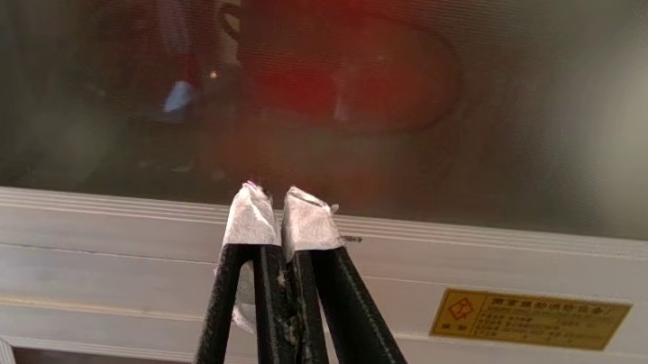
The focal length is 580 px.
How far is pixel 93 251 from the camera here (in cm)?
27.6

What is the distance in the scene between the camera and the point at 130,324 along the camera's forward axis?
30.0 cm

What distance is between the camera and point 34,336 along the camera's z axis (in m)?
0.300

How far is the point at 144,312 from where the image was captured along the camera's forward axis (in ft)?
0.970

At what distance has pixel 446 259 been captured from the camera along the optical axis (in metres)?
0.296

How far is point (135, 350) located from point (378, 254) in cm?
14.5

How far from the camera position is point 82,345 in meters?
0.305

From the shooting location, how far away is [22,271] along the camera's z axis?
0.914 feet

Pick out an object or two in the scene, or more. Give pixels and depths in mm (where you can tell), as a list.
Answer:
- yellow label plate (528, 320): 310 mm
- glass (82, 40)

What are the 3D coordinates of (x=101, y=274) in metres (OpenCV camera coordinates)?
(-0.114, 0.047, 0.282)

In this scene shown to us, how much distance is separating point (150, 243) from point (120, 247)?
0.016m

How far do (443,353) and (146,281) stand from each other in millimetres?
163

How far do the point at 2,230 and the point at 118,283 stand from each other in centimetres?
6.4

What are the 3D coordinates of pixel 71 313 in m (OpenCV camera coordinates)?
(-0.136, 0.071, 0.293)

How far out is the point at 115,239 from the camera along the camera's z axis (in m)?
0.273
